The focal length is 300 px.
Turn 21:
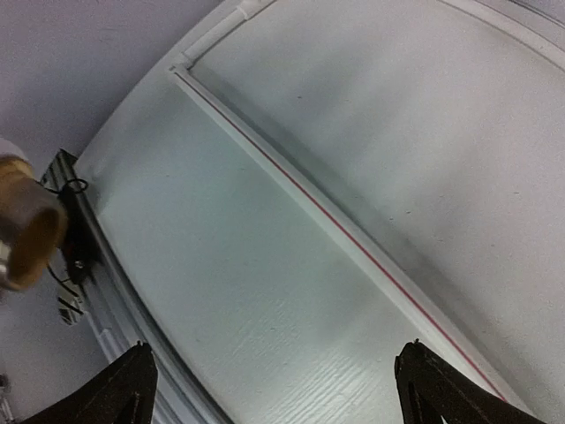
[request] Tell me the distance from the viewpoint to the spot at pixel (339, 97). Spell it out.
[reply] thirty-six centimetres
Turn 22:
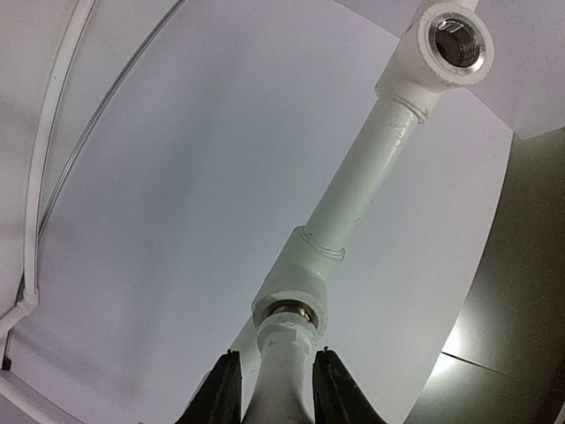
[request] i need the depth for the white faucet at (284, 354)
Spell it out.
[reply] eleven centimetres
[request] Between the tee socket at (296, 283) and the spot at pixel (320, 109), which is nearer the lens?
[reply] the tee socket at (296, 283)
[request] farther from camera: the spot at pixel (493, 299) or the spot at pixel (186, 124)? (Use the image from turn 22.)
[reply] the spot at pixel (493, 299)
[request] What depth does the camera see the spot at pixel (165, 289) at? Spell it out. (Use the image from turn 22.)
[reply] fifty-four centimetres
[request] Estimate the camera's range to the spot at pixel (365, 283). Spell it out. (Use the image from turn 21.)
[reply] twenty-eight centimetres
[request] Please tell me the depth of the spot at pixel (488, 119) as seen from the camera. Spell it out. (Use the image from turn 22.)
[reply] sixty-nine centimetres
